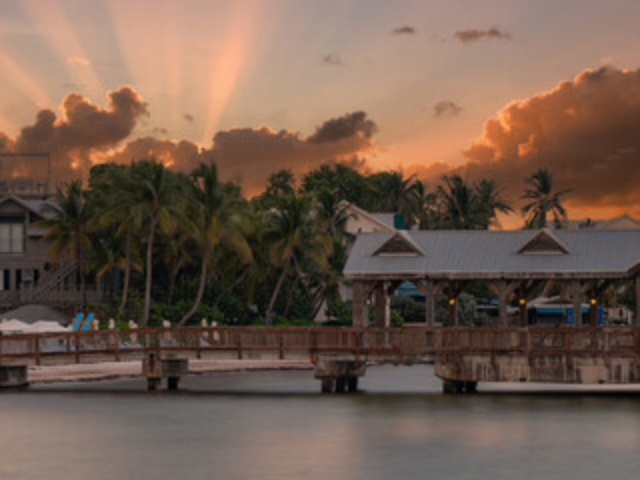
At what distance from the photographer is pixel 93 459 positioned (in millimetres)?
39747

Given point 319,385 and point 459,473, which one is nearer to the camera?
point 459,473

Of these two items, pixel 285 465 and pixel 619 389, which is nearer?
pixel 285 465

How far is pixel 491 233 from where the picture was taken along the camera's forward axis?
206ft

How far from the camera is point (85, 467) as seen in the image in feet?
125

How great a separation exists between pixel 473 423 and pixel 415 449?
7312mm

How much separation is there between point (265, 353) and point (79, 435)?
1317 cm

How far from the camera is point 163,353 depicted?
202 ft

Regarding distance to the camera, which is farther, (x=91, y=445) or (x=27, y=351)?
(x=27, y=351)

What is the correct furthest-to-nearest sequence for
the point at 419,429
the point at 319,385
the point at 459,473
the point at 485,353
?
the point at 319,385, the point at 485,353, the point at 419,429, the point at 459,473

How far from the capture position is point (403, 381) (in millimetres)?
74596

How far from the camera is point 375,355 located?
187 feet

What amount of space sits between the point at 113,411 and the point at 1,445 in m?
11.5

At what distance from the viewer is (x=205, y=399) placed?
59.7 meters

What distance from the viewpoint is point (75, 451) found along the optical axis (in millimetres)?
41475

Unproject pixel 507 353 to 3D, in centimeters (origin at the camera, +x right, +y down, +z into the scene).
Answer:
(644, 389, 5501)

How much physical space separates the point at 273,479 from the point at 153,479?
272 cm

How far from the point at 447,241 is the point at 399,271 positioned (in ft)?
10.2

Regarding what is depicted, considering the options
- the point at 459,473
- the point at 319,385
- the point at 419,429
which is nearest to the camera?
the point at 459,473

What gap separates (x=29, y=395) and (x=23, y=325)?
14147 mm

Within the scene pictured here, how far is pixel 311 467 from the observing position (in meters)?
38.0

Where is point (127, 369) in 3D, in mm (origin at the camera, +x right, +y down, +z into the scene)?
(-9556, 6389, 78488)

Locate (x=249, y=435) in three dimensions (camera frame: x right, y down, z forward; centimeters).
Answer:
(-205, 562, 4577)
